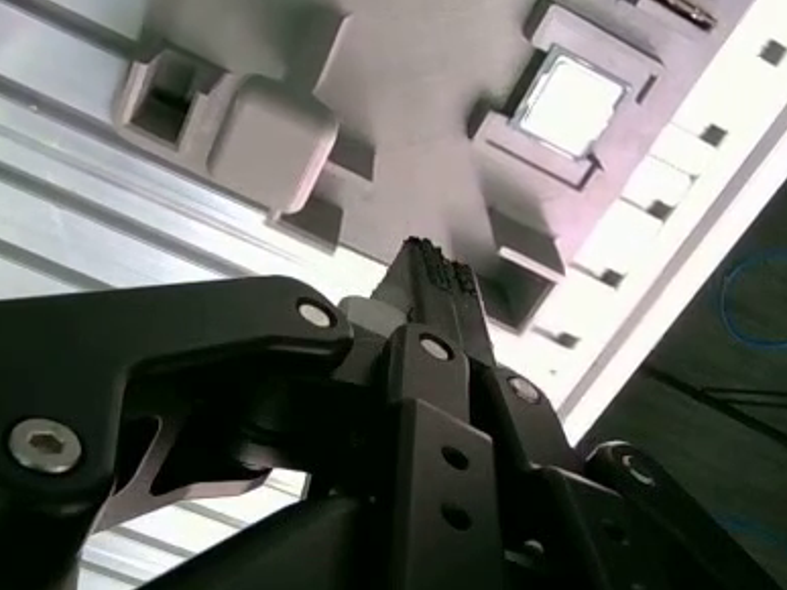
**Question:** How broad is the cpu in centimetres? Roughly is fine. Number only.
**Answer:** 4

**Question:** What depth does the camera see the cpu at in centimetres? Roughly is fine. Number only.
**Answer:** 33

